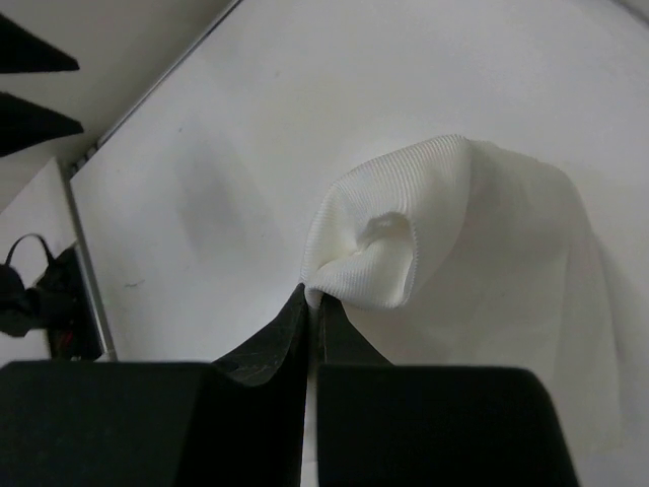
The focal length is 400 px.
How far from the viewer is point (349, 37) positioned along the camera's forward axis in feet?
1.590

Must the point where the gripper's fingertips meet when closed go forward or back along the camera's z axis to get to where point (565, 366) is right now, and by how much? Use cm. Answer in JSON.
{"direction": "forward", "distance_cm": 11.0}

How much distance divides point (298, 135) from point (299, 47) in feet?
0.411

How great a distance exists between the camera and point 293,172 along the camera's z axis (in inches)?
19.08

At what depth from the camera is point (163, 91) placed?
24.65 inches

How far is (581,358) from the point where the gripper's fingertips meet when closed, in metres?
0.219

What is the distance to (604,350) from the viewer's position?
283mm

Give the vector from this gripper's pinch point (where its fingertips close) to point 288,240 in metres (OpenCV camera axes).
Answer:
(-0.047, -0.019, 0.320)

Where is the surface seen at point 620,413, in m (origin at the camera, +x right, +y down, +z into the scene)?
(0.216, 0.130, 0.297)

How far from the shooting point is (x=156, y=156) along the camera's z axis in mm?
604

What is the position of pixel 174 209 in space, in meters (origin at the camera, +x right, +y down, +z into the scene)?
(-0.226, -0.044, 0.565)

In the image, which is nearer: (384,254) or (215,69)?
(384,254)

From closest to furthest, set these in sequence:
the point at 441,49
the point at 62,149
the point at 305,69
the point at 441,49
the point at 305,69
the point at 62,149

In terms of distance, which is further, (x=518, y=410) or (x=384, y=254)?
(x=384, y=254)

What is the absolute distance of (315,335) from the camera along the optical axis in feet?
0.310

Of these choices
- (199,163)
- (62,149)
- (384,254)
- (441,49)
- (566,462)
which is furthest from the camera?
(62,149)

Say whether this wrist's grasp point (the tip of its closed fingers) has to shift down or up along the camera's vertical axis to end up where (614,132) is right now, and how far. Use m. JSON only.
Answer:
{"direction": "up", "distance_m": 0.113}

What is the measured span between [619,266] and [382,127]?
26.1 centimetres

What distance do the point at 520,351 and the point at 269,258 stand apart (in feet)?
1.017

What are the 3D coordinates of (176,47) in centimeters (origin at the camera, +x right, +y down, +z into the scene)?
(-26.1, -32.2, 65.7)

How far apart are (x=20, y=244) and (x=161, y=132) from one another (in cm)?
36.9

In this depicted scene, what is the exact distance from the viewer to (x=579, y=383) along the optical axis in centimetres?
26.9

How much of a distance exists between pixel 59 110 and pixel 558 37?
2.379 feet

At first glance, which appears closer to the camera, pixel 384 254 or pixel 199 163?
pixel 384 254

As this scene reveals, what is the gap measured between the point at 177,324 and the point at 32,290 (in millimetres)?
229

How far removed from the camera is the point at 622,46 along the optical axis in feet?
1.157

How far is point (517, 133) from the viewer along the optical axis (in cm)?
37.8
